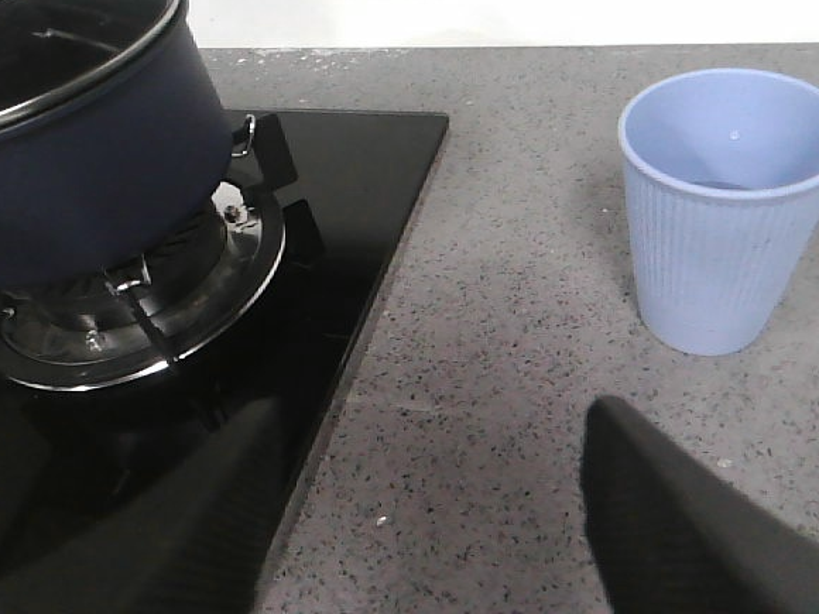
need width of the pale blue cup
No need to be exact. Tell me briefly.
8 centimeters
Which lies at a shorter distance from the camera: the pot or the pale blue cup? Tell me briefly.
The pale blue cup, by the look of it.
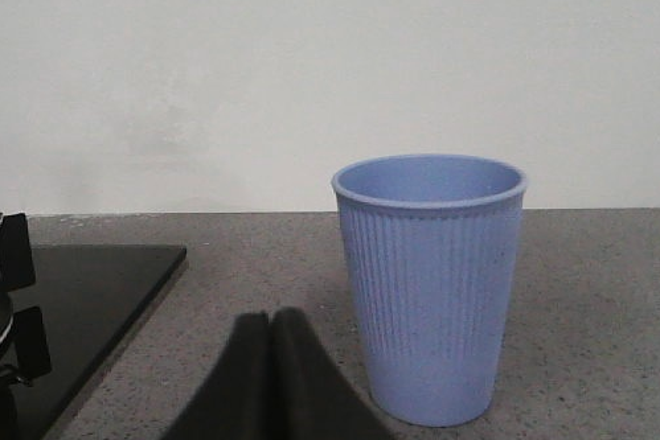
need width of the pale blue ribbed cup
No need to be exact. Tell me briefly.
7 centimeters
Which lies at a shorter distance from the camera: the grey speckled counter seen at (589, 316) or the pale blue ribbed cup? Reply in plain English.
The pale blue ribbed cup, by the look of it.
